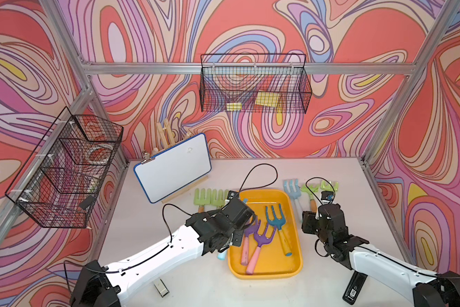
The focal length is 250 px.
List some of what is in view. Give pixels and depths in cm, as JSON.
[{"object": "blue framed whiteboard", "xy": [180, 160], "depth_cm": 92.8}, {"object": "yellow sponge in basket", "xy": [270, 99], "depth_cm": 91.4}, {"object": "small grey clip device", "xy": [165, 291], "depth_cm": 82.2}, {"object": "wooden utensils behind whiteboard", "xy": [163, 137], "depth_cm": 90.7}]
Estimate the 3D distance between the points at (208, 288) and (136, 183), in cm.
44.6
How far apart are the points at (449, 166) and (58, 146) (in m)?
1.19
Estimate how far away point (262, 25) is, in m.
0.84
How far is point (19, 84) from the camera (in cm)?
66.2
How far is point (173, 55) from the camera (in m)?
0.90
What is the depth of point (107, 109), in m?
1.05
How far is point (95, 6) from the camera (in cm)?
78.0
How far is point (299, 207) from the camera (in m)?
1.04
